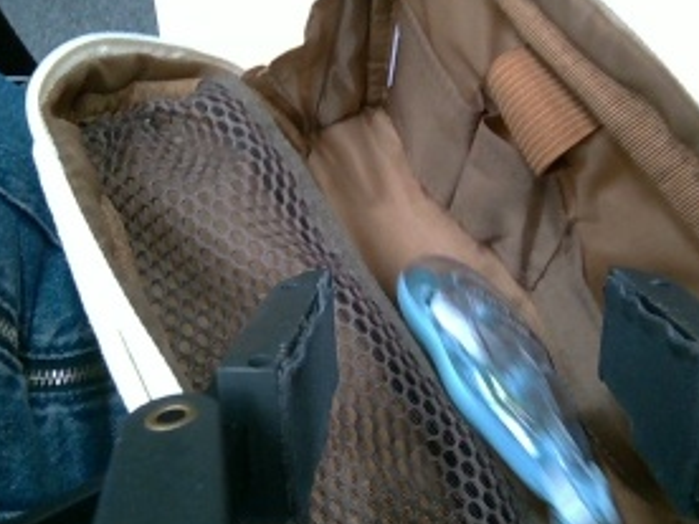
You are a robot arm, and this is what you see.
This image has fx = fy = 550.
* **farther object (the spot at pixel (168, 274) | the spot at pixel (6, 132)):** the spot at pixel (6, 132)
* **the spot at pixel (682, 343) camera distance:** 7cm
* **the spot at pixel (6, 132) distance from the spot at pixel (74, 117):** 11cm
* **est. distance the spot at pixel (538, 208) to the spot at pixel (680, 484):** 8cm
